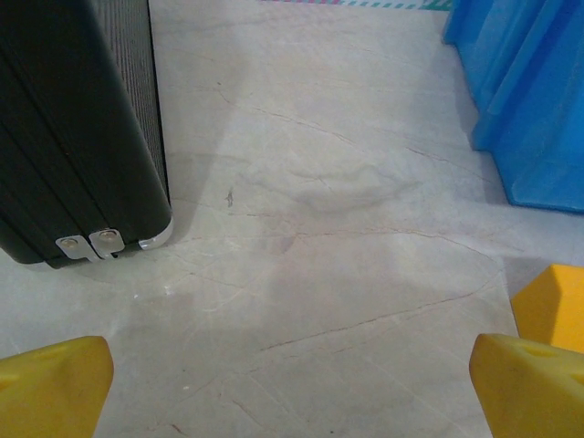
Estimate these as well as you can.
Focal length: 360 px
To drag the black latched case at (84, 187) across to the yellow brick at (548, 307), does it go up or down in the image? down
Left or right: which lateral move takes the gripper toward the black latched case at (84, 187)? left
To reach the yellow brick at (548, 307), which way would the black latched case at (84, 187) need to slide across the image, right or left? right
